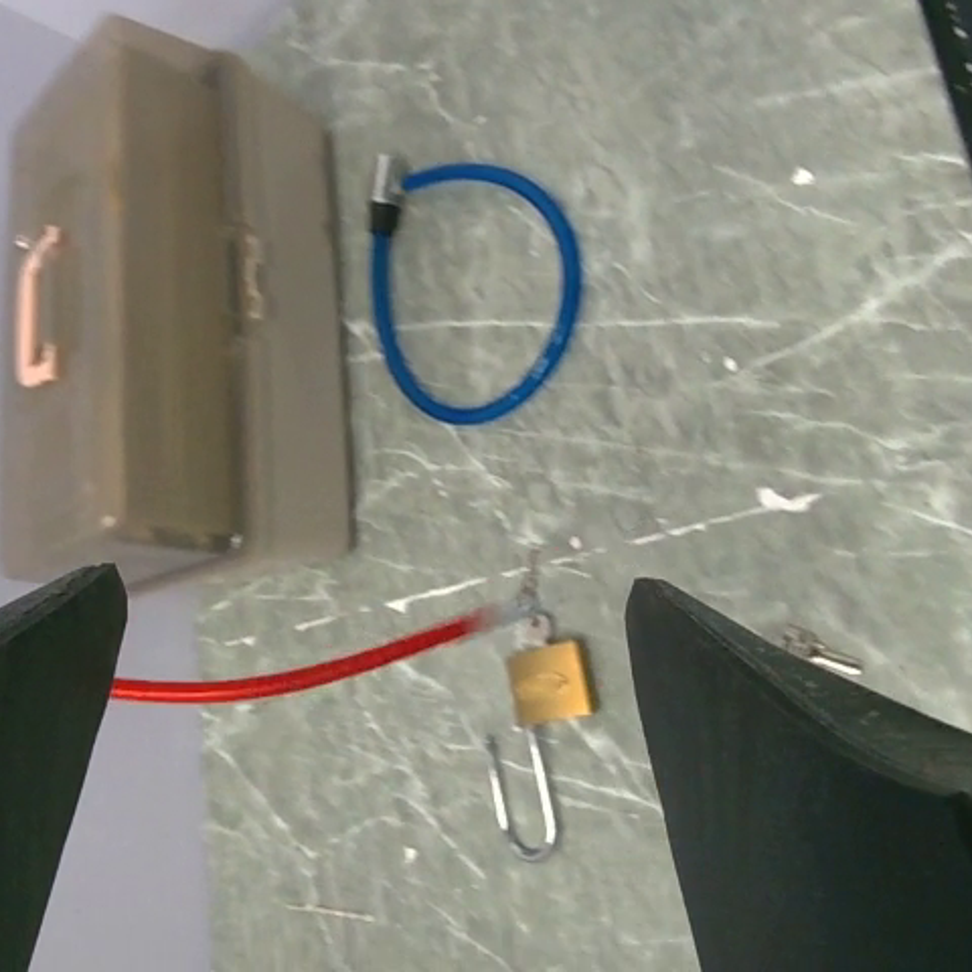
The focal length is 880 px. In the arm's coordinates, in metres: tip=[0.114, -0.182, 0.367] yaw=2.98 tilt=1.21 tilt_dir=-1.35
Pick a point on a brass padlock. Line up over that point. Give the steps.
Brass padlock: at (547, 669)
Spot straight below the gripper: (951, 627)
Gap right in the picture: about -0.219 m
Gap up in the picture: about -0.026 m
Picture right, in the arm's axes = (cos(yaw), sin(yaw)) = (cos(2.98), sin(2.98)) = (-0.987, 0.161)
Picture up, in the arm's axes = (-sin(yaw), cos(yaw)) = (-0.161, -0.987)
Move = gap right * picture right + gap up * picture up = -0.219 * (-0.987, 0.161) + (-0.026) * (-0.161, -0.987) = (0.220, -0.010) m
Target = tip + move = (0.114, -0.182) + (0.220, -0.010) = (0.334, -0.192) m
Distance to move = sqrt(0.220^2 + (-0.010)^2) = 0.220 m
Lined up before the move (within 0.02 m)? 0.220 >= 0.02, so no
